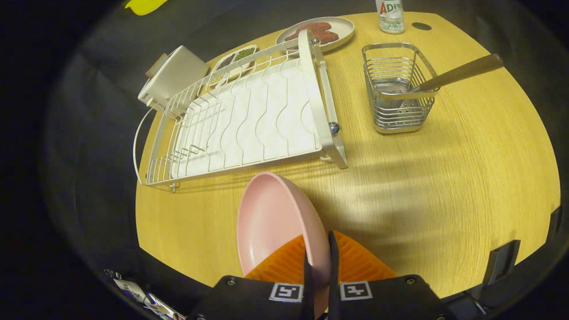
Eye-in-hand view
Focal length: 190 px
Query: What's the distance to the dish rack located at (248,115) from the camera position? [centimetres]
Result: Approx. 34.4 cm.
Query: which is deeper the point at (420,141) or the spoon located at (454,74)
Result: The point at (420,141).
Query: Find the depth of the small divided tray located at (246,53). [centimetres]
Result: Approx. 45.6 cm.
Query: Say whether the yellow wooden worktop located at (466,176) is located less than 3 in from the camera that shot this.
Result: No.
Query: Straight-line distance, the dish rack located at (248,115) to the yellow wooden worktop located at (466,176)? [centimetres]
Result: Approx. 37.1 cm.
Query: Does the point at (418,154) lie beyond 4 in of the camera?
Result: Yes.
